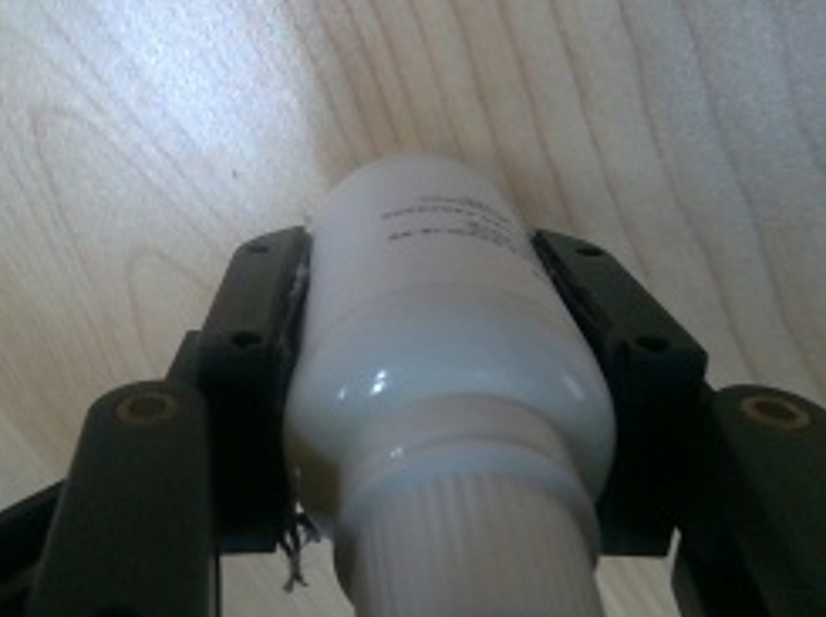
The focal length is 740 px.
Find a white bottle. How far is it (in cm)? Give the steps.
Position in the image: (450, 402)
Edge pixels: (288, 409), (608, 409)
Size in the image = 608 - 288 = 320 px
Real size: about 3.1 cm
Depth = focal length * real size / size in the image = 740 * 3.1 / 320 = 7.2 cm
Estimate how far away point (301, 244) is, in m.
0.10
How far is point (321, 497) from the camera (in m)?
0.07
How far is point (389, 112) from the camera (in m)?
0.12
